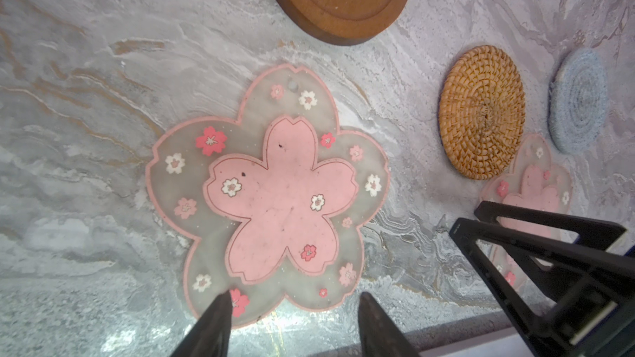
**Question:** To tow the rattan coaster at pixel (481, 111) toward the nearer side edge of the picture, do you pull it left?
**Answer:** No

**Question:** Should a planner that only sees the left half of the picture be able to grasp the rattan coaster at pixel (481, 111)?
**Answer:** No

